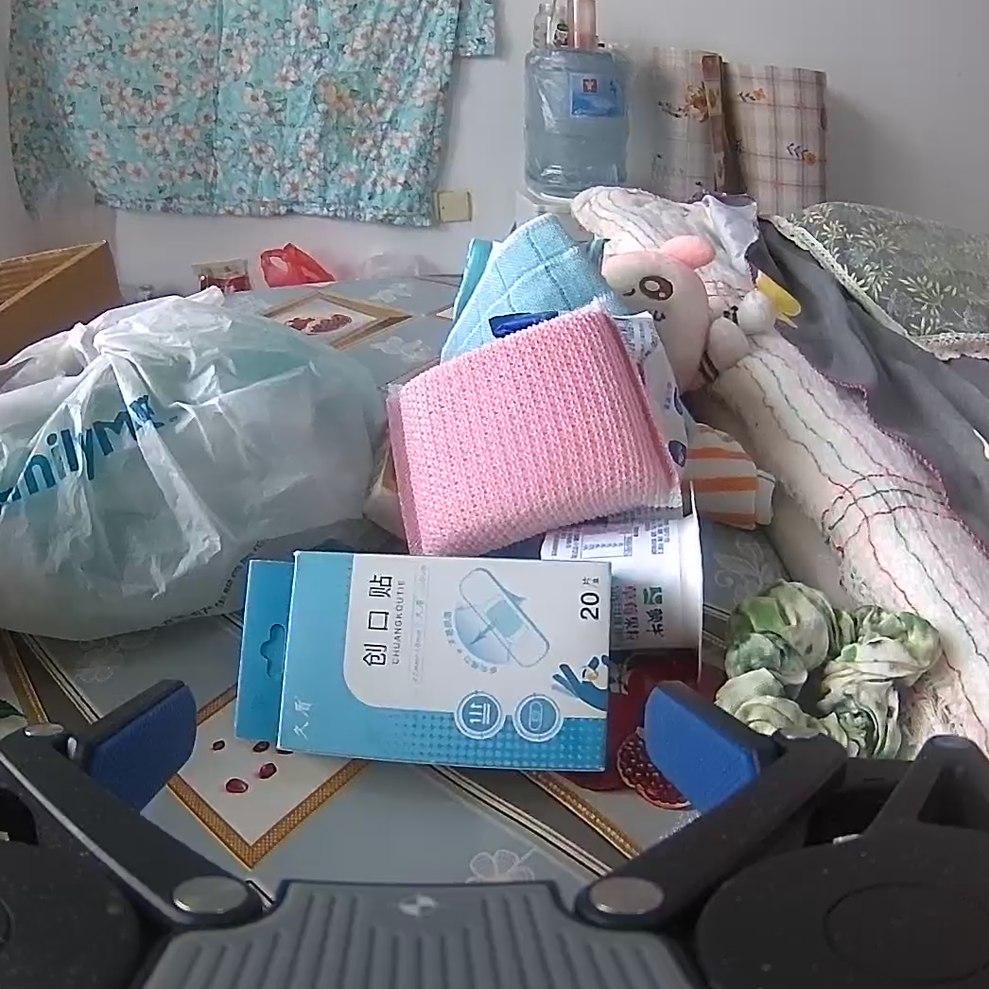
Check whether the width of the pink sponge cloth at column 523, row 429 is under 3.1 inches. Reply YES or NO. NO
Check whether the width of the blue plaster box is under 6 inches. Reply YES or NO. YES
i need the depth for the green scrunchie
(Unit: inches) 9.3
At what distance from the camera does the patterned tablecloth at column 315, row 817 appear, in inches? 9.4
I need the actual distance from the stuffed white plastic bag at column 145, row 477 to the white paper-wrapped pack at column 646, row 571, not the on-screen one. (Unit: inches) 8.3
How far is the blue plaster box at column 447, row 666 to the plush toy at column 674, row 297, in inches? 10.9
